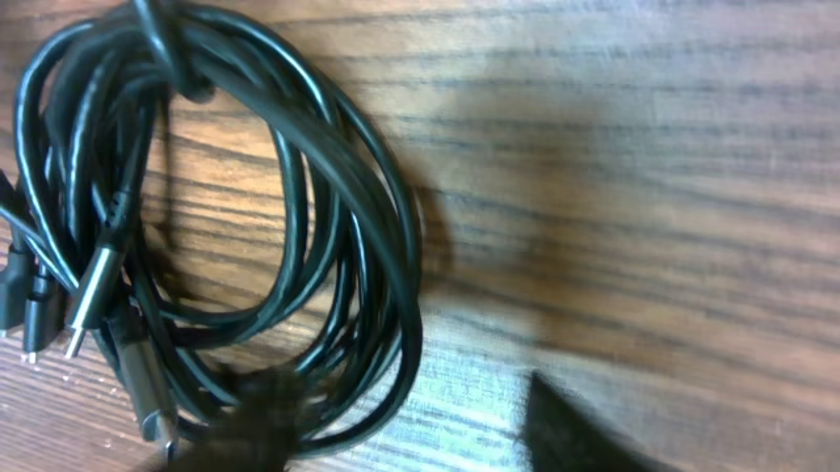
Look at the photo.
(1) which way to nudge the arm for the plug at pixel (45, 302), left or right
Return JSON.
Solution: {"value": "left"}
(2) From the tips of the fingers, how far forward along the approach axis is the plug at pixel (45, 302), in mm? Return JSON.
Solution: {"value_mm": 45}
